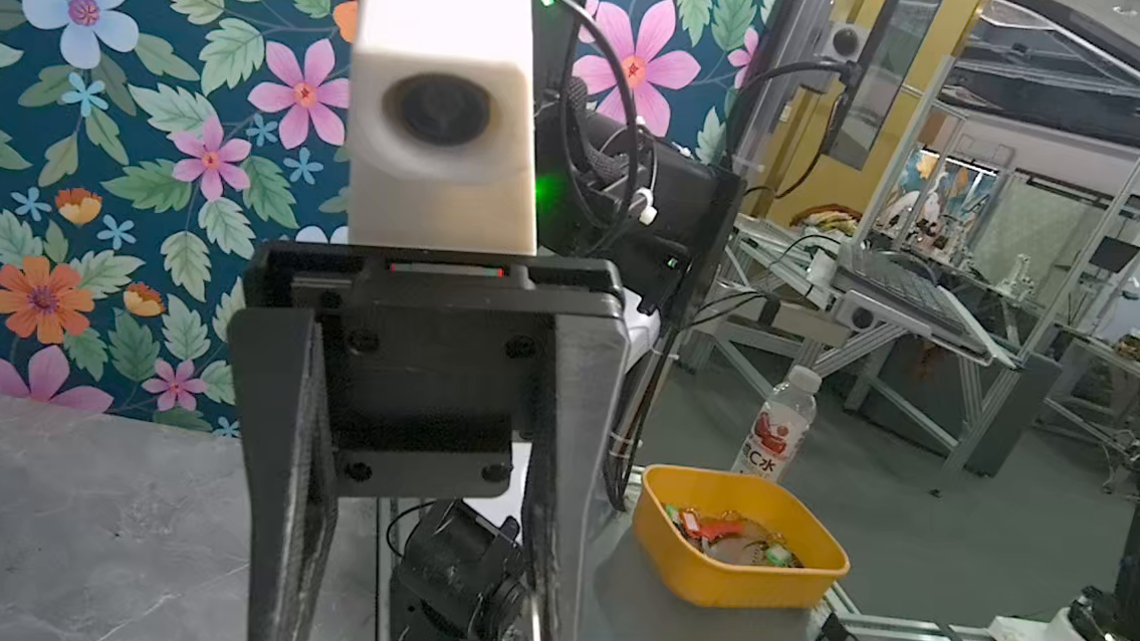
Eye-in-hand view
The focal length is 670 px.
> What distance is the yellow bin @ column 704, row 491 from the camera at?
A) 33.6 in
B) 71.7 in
A
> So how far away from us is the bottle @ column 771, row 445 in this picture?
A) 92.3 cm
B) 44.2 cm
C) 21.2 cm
A
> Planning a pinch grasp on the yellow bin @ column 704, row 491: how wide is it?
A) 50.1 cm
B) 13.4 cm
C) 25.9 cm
C
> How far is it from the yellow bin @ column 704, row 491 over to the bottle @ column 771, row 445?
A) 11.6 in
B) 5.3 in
B
